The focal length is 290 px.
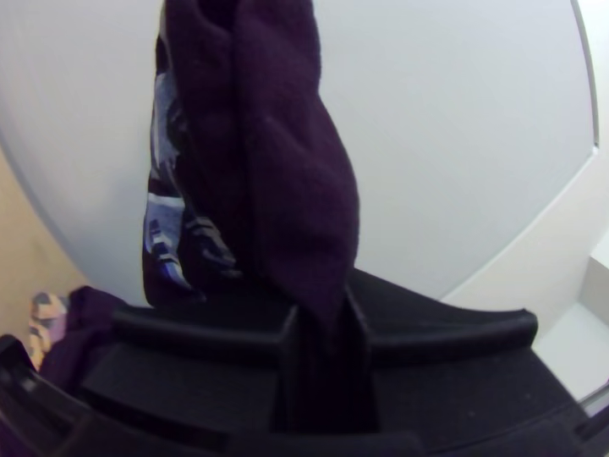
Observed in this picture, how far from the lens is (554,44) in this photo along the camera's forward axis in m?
0.372

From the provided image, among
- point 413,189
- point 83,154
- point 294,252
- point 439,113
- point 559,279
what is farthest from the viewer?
point 559,279

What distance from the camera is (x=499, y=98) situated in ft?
1.357

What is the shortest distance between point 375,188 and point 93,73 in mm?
468

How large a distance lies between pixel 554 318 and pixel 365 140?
1.409 meters

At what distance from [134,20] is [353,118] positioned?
34.8 cm

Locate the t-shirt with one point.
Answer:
[293, 178]

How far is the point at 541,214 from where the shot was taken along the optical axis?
1.926 feet

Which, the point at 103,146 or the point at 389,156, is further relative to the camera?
the point at 389,156

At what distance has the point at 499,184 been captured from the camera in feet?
1.652

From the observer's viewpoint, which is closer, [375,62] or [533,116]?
[375,62]

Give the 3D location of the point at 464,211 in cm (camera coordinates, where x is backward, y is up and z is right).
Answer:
(-51.2, 2.8, 31.5)

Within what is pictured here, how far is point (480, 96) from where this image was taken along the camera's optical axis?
15.99 inches

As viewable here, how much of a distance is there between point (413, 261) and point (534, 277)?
55.3cm

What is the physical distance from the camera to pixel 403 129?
41.2cm

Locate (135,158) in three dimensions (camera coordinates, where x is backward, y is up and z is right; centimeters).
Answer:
(-35.3, 9.1, -24.1)

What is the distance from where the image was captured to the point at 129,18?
0.846 ft

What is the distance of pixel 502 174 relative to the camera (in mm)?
495
